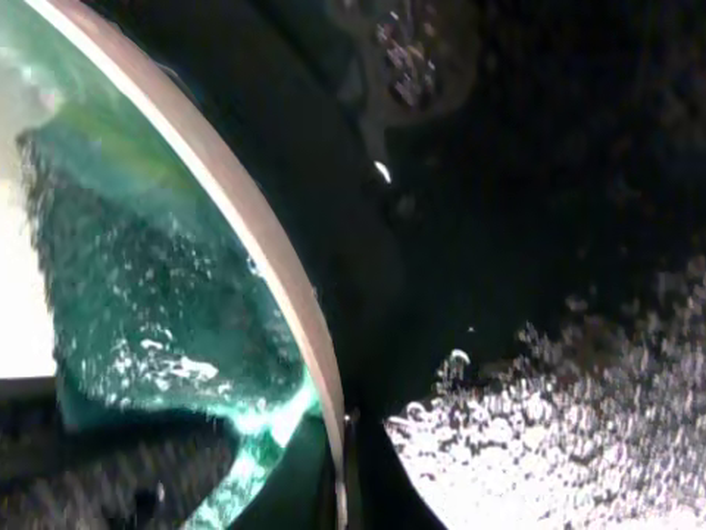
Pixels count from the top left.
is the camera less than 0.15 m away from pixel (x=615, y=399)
yes
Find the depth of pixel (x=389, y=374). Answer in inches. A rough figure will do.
4 in
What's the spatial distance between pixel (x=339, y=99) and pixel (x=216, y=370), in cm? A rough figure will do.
6 cm
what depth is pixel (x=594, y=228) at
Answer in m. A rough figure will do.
0.07 m
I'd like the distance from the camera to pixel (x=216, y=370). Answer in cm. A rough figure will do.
10 cm
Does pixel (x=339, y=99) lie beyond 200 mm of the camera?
no
